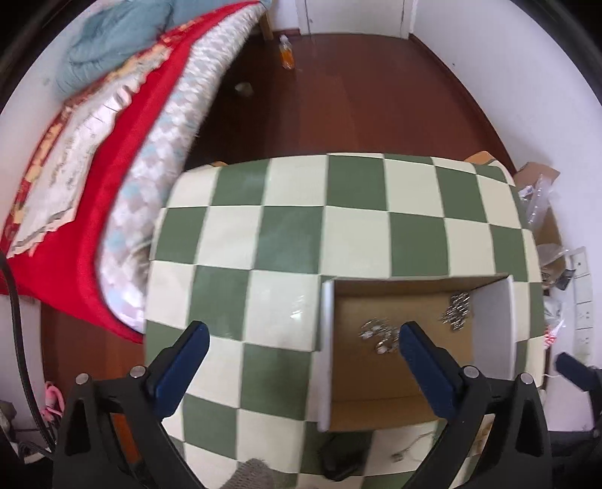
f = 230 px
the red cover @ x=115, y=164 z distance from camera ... 28.2 centimetres
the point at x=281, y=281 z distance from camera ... 24.2 centimetres
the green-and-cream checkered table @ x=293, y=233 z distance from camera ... 25.6 centimetres
